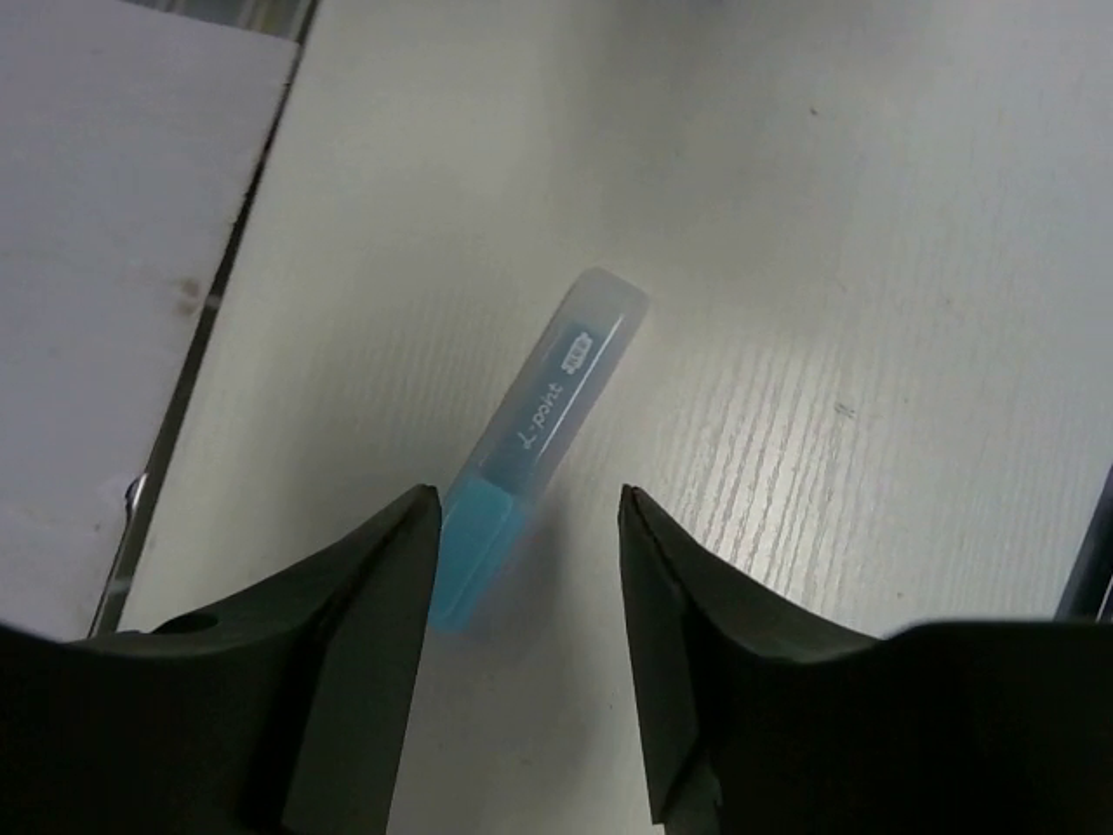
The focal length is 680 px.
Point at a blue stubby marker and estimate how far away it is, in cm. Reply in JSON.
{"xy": [538, 428], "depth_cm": 20.7}
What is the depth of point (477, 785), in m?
0.20
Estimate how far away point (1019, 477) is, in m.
0.20
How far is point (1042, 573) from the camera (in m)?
0.20
